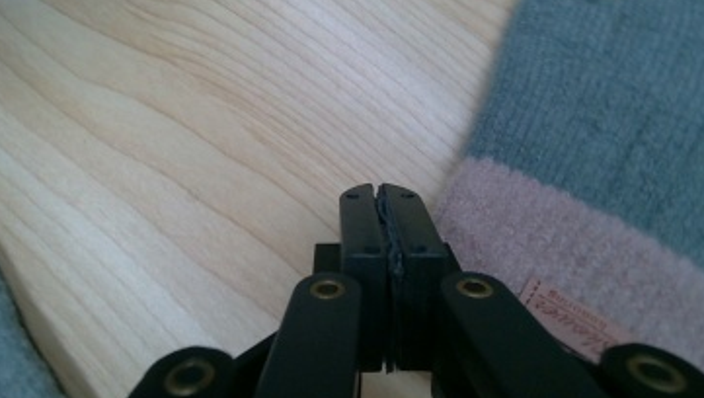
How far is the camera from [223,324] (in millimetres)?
118

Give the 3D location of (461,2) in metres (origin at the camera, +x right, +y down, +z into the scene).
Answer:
(0.036, -0.064, 0.138)

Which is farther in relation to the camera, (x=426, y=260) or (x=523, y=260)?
(x=523, y=260)

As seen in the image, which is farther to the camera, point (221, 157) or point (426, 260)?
point (221, 157)

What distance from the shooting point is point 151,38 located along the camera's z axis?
0.14 meters

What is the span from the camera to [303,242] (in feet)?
0.40

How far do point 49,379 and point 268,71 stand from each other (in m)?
0.11

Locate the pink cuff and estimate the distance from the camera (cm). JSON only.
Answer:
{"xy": [570, 268], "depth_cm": 11.9}

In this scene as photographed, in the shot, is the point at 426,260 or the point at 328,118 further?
the point at 328,118

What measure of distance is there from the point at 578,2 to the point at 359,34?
0.07 m

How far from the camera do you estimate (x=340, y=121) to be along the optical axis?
0.427ft

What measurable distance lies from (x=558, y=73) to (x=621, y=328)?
7.5 centimetres

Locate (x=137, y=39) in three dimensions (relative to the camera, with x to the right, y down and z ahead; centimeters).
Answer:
(-7.2, -5.3, 13.8)

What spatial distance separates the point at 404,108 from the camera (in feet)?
0.43

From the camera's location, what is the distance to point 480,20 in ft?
0.45

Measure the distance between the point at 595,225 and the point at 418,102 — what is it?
6.2 cm

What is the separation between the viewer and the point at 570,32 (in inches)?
5.25

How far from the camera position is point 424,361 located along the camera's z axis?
0.08 metres
